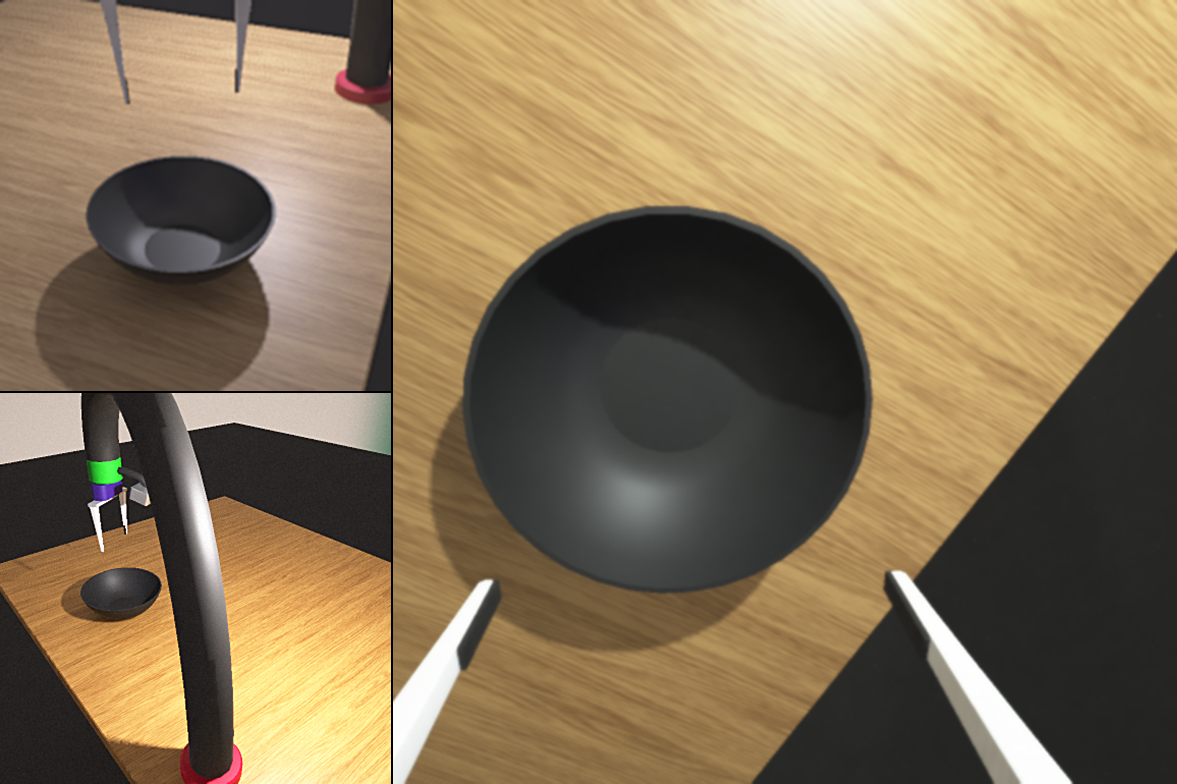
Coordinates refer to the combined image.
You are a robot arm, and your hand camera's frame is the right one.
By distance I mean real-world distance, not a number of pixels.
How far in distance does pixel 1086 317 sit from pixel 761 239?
0.202 metres

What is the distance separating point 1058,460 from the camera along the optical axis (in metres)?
1.301

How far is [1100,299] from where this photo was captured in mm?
316

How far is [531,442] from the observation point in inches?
9.30

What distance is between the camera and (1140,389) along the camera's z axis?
1290 mm

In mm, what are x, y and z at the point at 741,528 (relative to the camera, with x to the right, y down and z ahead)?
(-26, 71, 269)

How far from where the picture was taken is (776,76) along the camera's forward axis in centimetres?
24.3

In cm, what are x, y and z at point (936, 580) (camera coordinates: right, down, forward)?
(34.3, 45.7, 133.3)

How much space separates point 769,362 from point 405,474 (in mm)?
211

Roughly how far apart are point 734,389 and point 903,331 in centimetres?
9.6

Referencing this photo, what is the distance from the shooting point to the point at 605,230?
199 mm

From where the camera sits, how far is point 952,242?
0.287m

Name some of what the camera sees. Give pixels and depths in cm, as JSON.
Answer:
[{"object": "bowl", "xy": [668, 399], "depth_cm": 27.2}]

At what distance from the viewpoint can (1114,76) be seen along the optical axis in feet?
0.923
